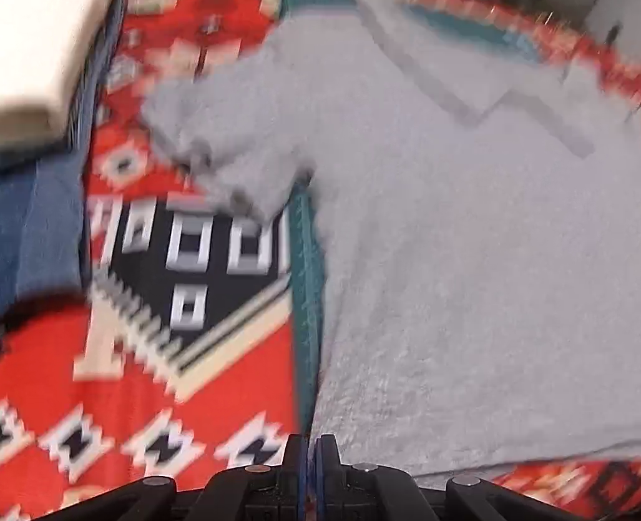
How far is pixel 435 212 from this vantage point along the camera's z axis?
0.293 m

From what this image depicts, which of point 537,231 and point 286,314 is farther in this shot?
point 537,231

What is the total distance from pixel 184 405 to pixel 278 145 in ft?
0.562

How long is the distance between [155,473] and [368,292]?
144 millimetres

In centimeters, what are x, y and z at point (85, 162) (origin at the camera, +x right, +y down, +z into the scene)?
(-13.9, -6.4, 25.0)

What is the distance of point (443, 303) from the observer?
0.844 ft

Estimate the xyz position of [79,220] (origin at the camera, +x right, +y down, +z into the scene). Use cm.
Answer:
(-12.5, -2.5, 22.1)

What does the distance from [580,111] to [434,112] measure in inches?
7.32

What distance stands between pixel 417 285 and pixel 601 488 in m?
0.172

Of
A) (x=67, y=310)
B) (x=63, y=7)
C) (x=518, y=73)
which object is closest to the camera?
(x=67, y=310)

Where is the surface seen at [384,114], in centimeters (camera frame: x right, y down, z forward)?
(4.7, -11.0, 33.5)

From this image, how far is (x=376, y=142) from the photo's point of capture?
1.036ft

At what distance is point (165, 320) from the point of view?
226 millimetres

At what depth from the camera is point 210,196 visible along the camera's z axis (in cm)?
26.6

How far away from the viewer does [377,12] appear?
0.398 m

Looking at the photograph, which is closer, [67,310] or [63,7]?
[67,310]

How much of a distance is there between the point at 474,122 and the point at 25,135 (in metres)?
0.321

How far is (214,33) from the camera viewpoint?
1.210ft

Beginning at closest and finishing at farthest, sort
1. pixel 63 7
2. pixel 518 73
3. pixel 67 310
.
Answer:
pixel 67 310
pixel 63 7
pixel 518 73

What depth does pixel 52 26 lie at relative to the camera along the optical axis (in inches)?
9.47

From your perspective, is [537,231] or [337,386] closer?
[337,386]

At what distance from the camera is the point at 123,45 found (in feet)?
1.130

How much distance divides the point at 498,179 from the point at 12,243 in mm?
318
